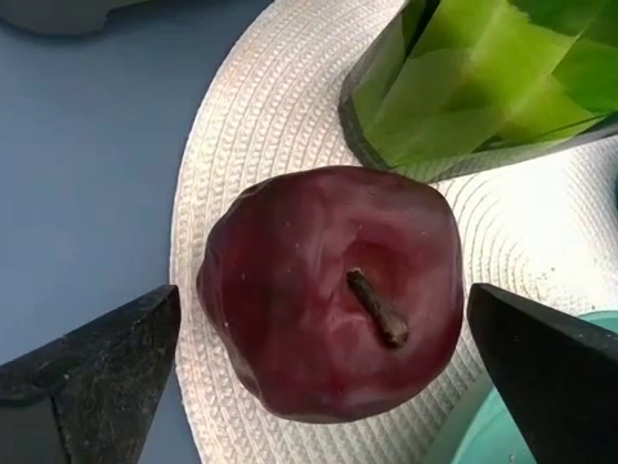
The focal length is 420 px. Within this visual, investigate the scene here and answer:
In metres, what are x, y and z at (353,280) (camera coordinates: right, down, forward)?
(0.009, 0.010, 0.088)

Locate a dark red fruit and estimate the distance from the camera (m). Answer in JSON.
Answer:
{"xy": [331, 295], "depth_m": 0.087}

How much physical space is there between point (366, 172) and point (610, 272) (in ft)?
0.748

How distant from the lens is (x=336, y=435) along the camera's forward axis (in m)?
0.152

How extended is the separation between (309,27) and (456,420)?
172 millimetres

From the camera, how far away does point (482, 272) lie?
206 millimetres

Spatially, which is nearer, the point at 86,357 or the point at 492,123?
the point at 86,357

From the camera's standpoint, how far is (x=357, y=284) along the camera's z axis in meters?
0.088

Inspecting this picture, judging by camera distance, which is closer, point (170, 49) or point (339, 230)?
point (339, 230)

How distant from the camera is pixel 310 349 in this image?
0.085 metres

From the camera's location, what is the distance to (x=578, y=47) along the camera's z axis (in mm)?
101

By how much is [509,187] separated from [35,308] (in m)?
0.223

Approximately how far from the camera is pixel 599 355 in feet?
0.226

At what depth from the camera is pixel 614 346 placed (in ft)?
0.237

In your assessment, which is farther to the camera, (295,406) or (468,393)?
(468,393)

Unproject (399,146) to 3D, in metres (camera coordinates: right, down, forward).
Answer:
(0.035, -0.033, 0.163)

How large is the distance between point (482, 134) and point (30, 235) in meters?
0.144

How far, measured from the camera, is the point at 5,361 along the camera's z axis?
0.363ft
